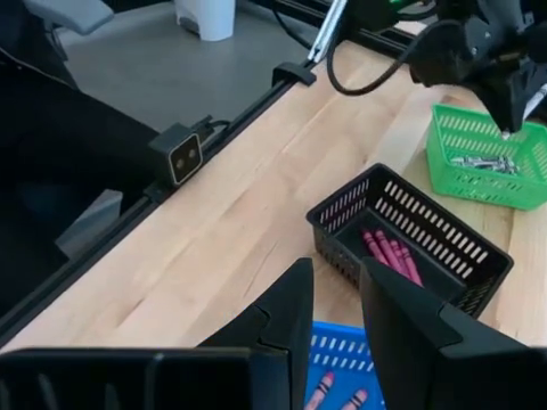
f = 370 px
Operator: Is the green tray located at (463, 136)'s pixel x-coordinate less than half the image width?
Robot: No
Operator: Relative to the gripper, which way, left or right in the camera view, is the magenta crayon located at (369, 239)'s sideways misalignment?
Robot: Right
